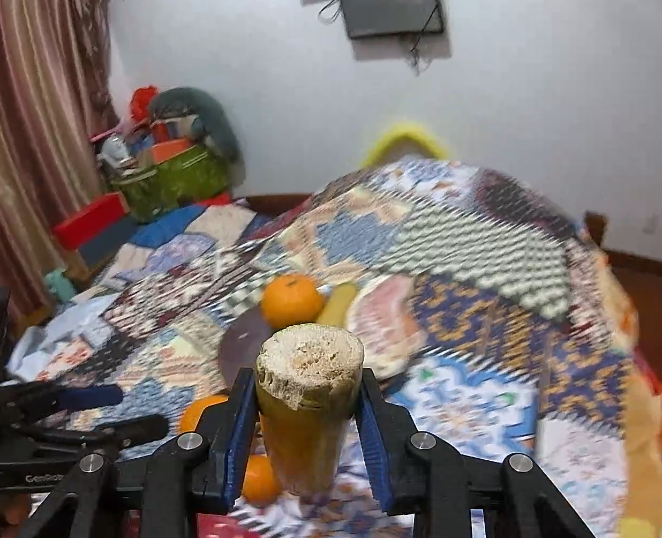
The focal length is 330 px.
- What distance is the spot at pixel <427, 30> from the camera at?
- 990 millimetres
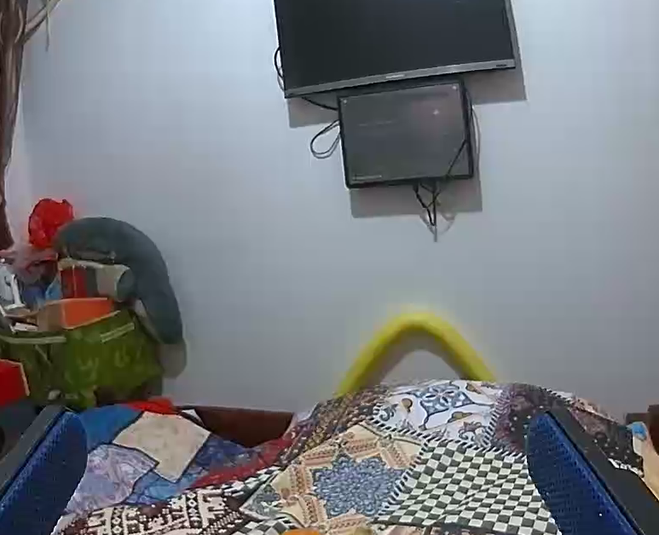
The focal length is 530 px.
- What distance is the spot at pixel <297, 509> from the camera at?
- 614 millimetres
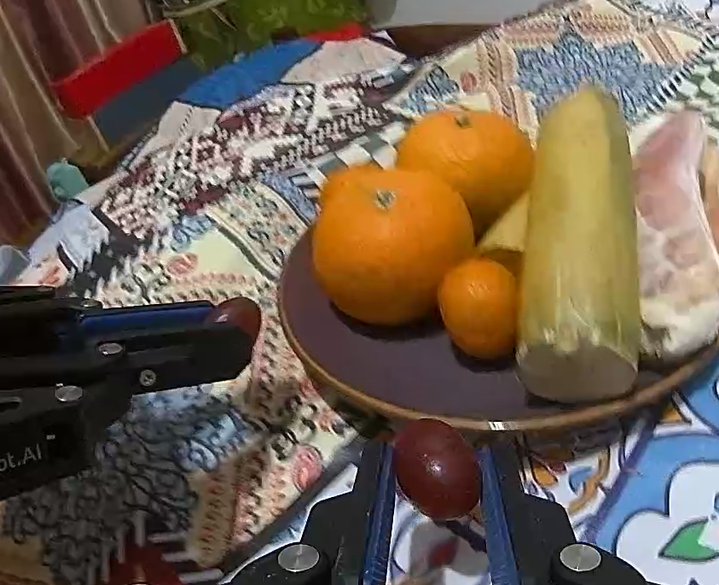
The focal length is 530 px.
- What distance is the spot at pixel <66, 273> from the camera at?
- 381 millimetres
